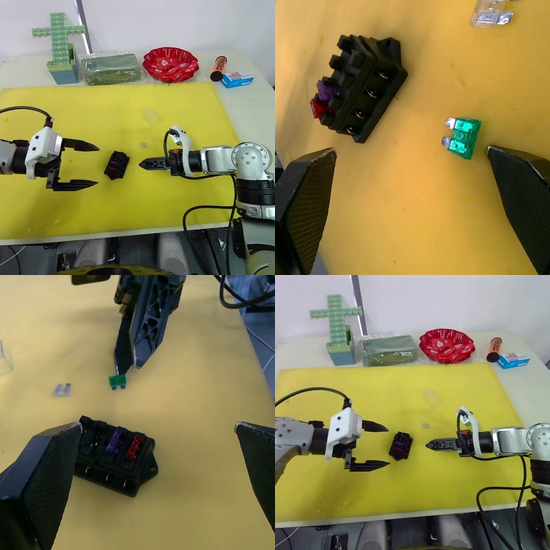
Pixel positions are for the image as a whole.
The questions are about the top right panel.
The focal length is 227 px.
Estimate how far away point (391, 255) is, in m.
0.134
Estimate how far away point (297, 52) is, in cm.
33.2
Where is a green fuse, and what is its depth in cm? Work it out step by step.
Pixel: (462, 138)
Edge pixels: (455, 153), (465, 117)
Size in the image = √((465 − 455)² + (153 − 117)²) = 37 px
True size ≈ 1.7 cm
Depth = focal length × true size / size in the image = 227 × 1.7 / 37 = 10.4 cm
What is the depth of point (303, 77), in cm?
29.9
